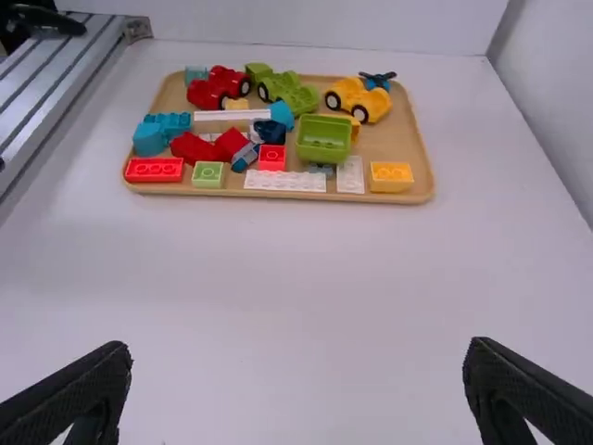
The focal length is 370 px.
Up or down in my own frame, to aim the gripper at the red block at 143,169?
down

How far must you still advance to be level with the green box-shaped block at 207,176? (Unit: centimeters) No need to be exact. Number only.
32

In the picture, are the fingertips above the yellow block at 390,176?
no

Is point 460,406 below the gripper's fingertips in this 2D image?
yes

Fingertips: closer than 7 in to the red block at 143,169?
no

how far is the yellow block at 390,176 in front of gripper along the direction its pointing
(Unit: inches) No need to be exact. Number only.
14

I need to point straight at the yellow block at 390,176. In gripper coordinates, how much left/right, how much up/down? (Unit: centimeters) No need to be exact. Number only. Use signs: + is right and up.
(+11, -6)

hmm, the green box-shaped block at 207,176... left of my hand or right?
left

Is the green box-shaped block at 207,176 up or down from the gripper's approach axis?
down

